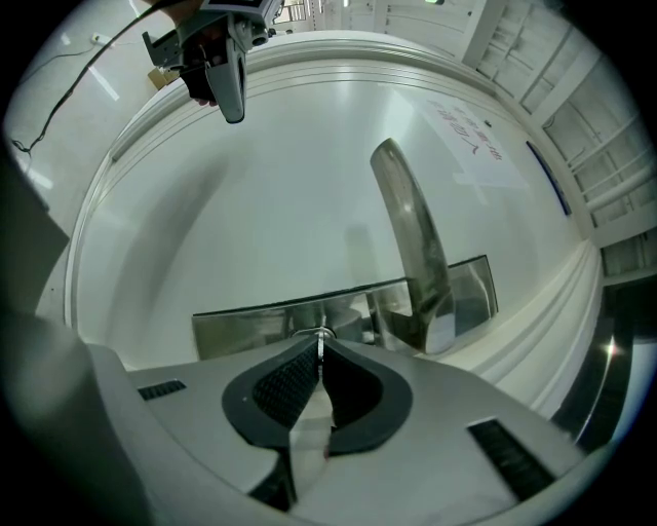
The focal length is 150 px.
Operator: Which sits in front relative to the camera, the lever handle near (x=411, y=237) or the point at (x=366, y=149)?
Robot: It looks like the lever handle near (x=411, y=237) is nearer.
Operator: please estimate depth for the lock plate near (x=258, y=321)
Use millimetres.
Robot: The camera is 129 mm from the lock plate near (x=258, y=321).
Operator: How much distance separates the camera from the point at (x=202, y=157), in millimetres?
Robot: The camera is 187 mm from the point at (x=202, y=157).
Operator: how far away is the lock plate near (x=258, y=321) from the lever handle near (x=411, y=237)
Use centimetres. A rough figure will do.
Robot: Around 14 cm.
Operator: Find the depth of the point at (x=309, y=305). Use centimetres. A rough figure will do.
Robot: It's about 13 cm away.
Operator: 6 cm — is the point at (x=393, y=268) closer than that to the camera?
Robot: No
